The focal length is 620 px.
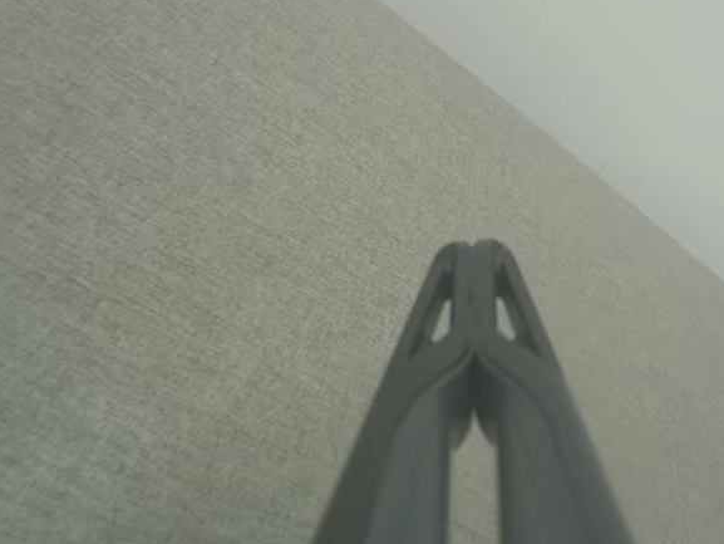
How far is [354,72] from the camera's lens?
34.0cm

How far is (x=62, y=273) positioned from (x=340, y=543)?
0.160 meters

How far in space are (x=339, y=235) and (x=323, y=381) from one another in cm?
6.5

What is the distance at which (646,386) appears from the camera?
322mm

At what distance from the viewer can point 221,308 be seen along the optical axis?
216 millimetres

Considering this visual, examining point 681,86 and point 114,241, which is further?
point 681,86

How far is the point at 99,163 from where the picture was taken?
22.1cm

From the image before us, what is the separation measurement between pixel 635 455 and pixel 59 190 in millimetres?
261

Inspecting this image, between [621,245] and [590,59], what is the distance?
268mm

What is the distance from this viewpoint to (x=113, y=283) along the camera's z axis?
0.665 feet

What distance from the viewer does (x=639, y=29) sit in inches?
21.56

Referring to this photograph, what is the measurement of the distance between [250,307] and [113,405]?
0.052 meters

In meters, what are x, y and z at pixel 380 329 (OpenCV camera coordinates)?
(0.008, 0.022, 0.246)

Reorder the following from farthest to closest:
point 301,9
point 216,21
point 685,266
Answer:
point 685,266 → point 301,9 → point 216,21

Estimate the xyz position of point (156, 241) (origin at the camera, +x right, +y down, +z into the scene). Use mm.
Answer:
(-65, -11, 217)

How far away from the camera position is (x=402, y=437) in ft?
0.233

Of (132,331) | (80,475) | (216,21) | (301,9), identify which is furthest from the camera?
(301,9)

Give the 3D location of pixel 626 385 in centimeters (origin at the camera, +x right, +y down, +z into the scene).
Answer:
(13.8, 6.0, 31.1)

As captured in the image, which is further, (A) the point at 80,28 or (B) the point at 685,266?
(B) the point at 685,266

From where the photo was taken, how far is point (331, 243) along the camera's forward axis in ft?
0.840

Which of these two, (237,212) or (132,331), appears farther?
(237,212)

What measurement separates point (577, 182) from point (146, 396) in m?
0.337

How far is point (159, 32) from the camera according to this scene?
27.2cm
